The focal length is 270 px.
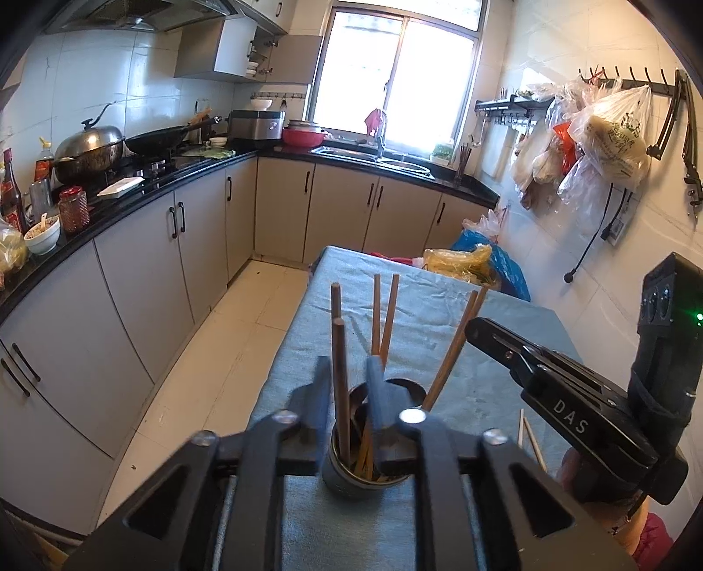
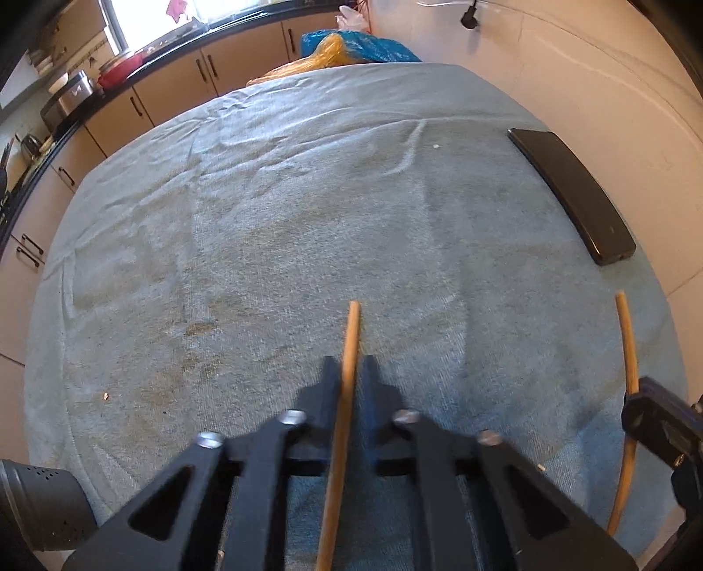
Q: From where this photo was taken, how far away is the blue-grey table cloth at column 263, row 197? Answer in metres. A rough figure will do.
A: 0.2 metres
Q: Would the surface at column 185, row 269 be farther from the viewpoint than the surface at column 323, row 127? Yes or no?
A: no
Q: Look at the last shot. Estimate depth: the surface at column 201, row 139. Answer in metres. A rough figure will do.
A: 0.2 metres
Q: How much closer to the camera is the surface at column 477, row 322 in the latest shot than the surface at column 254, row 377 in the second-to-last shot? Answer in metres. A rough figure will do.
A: 1.0 metres
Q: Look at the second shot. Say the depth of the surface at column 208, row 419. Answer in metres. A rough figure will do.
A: 0.1 metres
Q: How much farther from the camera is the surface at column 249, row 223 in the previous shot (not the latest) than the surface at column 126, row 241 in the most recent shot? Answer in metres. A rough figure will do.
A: 1.4 metres
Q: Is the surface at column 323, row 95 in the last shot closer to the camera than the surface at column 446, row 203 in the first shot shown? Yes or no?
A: yes
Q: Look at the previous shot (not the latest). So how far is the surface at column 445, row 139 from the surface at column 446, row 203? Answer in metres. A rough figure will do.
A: 0.7 metres
